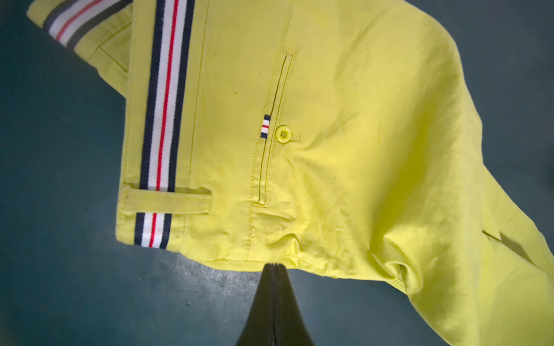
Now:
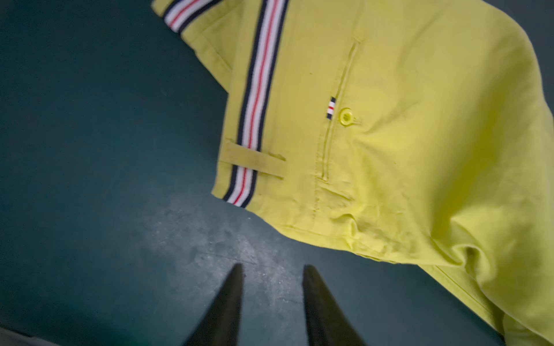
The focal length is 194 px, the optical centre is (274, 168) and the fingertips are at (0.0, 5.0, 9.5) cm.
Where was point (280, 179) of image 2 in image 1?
[203, 214]
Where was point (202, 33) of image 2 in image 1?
[102, 48]
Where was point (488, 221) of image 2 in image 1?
[414, 239]
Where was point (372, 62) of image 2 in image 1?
[308, 74]
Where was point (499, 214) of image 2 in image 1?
[423, 233]
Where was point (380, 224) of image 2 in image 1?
[322, 241]
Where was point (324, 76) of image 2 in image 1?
[253, 94]
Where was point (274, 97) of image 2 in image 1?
[187, 127]
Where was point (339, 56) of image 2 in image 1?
[269, 71]
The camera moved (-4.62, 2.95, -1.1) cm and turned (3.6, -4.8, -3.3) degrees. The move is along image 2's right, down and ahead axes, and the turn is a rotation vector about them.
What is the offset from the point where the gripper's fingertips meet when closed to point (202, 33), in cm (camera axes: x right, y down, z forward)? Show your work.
In image 1: (102, 48)
Lens distortion: small
With the camera's turn undone = (102, 48) rotated by (-3.6, 4.8, 3.3) degrees = (140, 63)
Shift in x = 140 - 202 = -62 px
Pixels from centre = 140 - 274 = -134 px
Depth = (focal length × move right - pixels from centre × move ahead) / shift = (194 × (-4.62) - (-134) × (-1.1)) / (-62) = (-896.28 - 147.4) / (-62) = -1043.68 / (-62) = 16.8 cm
Right of the camera ≈ -6.2 cm
Down from the camera ≈ -10.9 cm
From the fingertips = (right, down, depth) - fingertips = (-6.2, -10.9, 16.8) - (0.0, 5.0, 9.5) = (-6.2, -15.9, 7.3) cm
Would the fingertips close on that exact spot? no
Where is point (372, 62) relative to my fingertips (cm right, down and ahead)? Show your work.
In image 1: (308, 74)
Lens distortion: small
With the camera's turn undone = (308, 74) rotated by (-3.6, 4.8, 3.3) degrees = (329, 90)
Shift in x = 329 - 372 = -43 px
Pixels from centre = 329 - 274 = 55 px
Depth = (focal length × move right - pixels from centre × move ahead) / shift = (194 × (-4.62) - 55 × (-1.1)) / (-43) = (-896.28 - (-60.5)) / (-43) = -835.78 / (-43) = 19.4 cm
Right of the camera ≈ 9.8 cm
Down from the camera ≈ -10.0 cm
From the fingertips = (right, down, depth) - fingertips = (9.8, -10.0, 19.4) - (0.0, 5.0, 9.5) = (9.8, -15.0, 9.9) cm
Would the fingertips close on that exact spot? no
